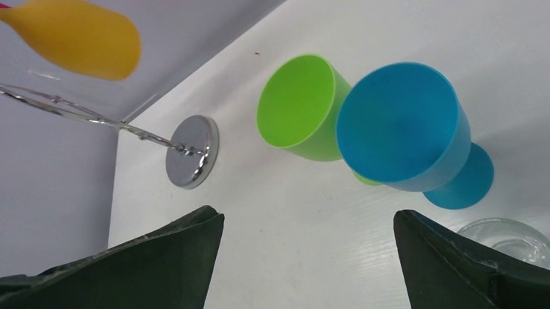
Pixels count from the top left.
**Question:** sideways move needed to align with the blue cup located at x=407, y=147, in metres? Return JSON. Positive means right.
**Answer:** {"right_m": 0.09}

**Question:** How far is the green cup located at x=306, y=88 from the end of the gripper fingers, in metres? Return JSON.
**Answer:** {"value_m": 0.18}

